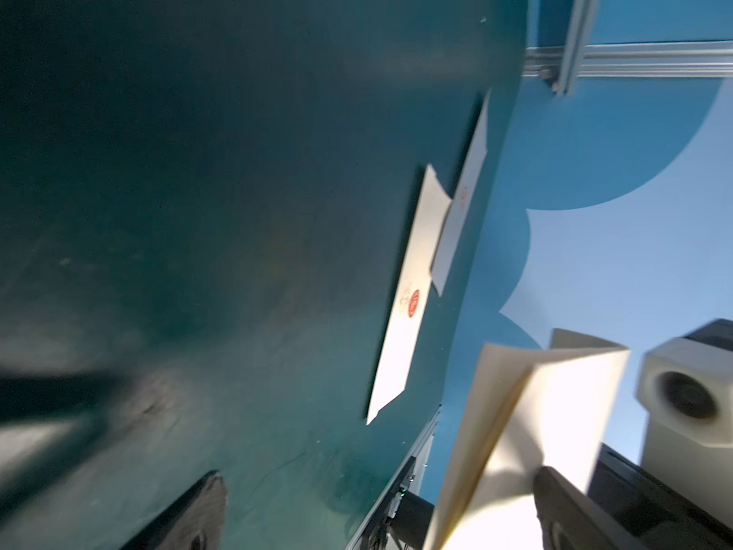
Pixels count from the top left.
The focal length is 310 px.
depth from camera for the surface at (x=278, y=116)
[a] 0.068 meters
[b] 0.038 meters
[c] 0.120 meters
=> c
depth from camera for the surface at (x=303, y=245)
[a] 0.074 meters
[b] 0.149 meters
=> b
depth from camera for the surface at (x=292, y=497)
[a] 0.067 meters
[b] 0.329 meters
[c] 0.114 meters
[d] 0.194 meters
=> d
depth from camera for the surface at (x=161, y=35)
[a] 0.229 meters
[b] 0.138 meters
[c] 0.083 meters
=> c
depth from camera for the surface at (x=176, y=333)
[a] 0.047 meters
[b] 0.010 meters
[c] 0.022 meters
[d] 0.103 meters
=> d
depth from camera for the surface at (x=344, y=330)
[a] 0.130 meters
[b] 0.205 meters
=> b
